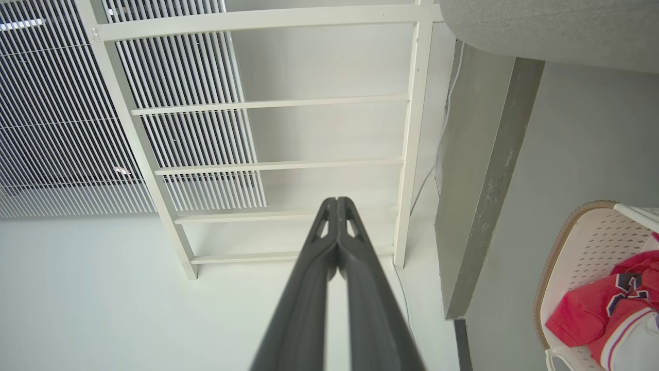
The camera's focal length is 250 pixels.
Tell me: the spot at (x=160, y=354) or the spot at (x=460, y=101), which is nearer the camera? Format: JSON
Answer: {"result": "spot at (x=460, y=101)"}
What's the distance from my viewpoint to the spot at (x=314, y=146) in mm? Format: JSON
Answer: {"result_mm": 1044}
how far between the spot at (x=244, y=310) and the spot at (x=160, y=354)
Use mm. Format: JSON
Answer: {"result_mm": 374}
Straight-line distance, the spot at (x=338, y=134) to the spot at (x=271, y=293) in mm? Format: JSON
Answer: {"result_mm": 703}
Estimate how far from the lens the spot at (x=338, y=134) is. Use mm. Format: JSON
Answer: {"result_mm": 1021}
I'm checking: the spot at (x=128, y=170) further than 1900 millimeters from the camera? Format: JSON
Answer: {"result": false}
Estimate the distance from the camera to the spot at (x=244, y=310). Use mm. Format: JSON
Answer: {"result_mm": 1011}
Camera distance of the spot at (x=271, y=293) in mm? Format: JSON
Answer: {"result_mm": 1026}
